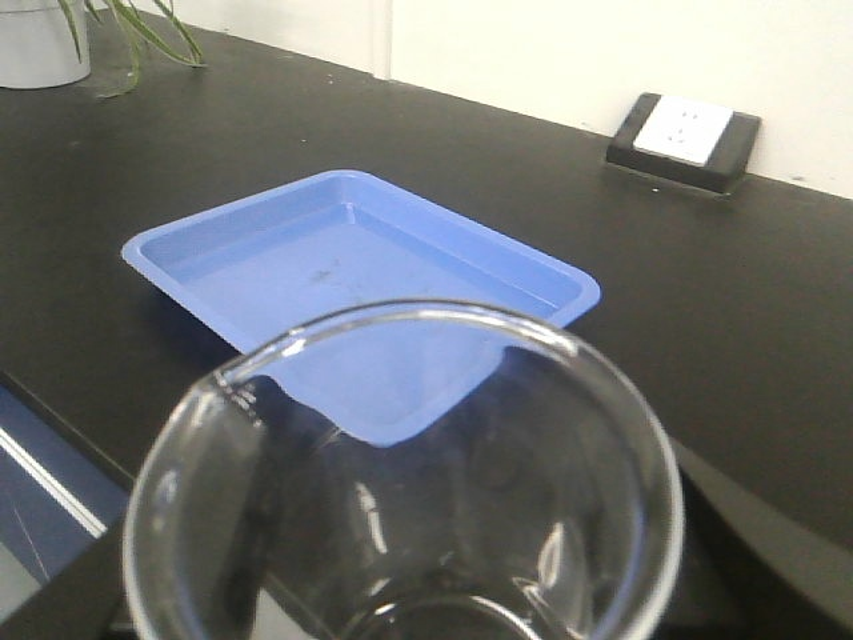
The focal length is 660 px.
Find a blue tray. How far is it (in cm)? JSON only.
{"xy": [333, 240], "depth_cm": 62.6}
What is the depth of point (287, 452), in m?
0.113
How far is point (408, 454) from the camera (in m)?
0.123
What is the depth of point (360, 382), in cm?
12.0
